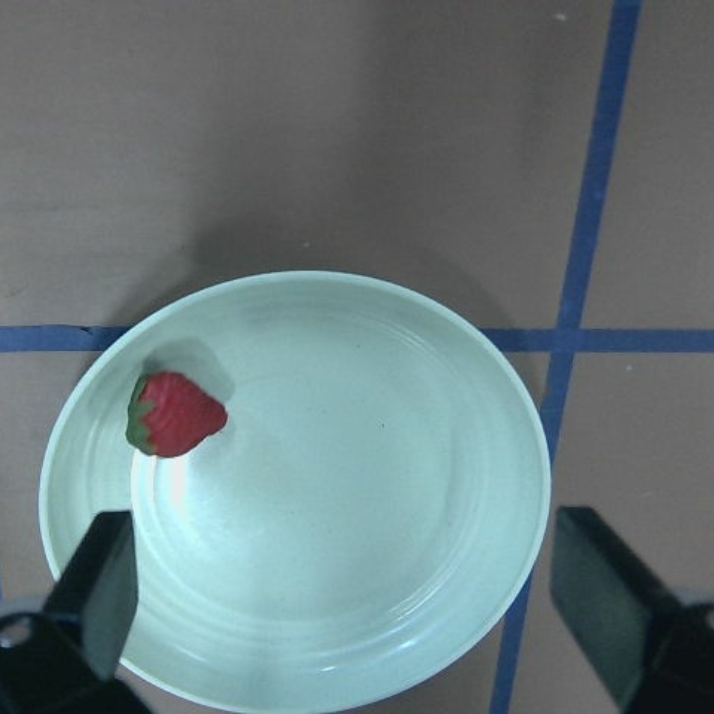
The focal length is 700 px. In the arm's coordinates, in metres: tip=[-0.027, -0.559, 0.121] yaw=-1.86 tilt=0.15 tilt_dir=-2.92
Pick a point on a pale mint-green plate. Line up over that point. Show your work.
Pale mint-green plate: pixel (342, 539)
Where the gripper would land: (307, 359)
Error right in the image ~ 0.014 m
Error up in the image ~ -0.082 m
Image right, in the arm's axes = (cos(yaw), sin(yaw)) = (cos(-1.86), sin(-1.86)) = (-0.285, -0.958)
Image up, in the arm's axes = (-sin(yaw), cos(yaw)) = (0.958, -0.285)
Move = error right * image right + error up * image up = 0.014 * (-0.285, -0.958) + (-0.082) * (0.958, -0.285) = (-0.083, 0.010) m
Target = tip + move = (-0.027, -0.559) + (-0.083, 0.010) = (-0.110, -0.549) m
Length of the move = sqrt((-0.083)**2 + 0.010**2) = 0.084 m
Lined up to begin with (within 0.02 m)? 0.084 >= 0.02, so no
